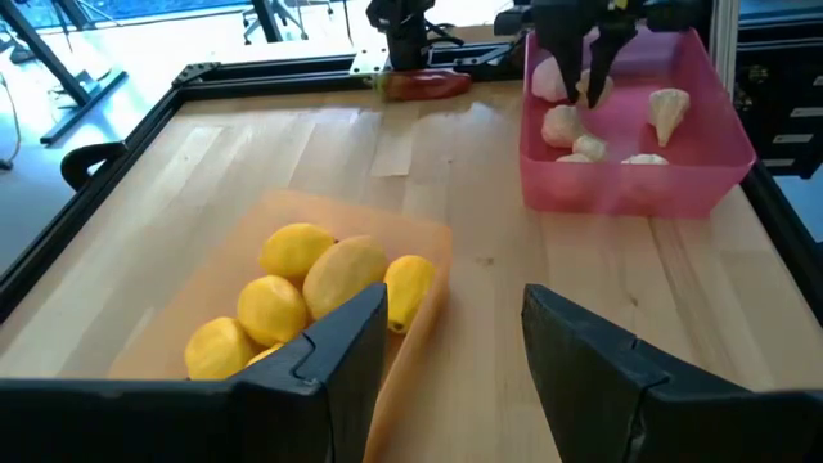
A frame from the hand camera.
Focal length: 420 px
Operator: The whitish garlic bulb located at (x=670, y=102) and the dark red chili pepper located at (x=427, y=84): distance in millimeters? Leave out the unit.
Robot: 283
Operator: wondering how long the whitish garlic bulb located at (x=670, y=102) is
[millimeters] Leave out the unit.
Robot: 52
Operator: So how far is the lemon located at (x=273, y=315) from the black frame rail located at (x=210, y=81) in millimeters? Leave out the unit.
Robot: 523
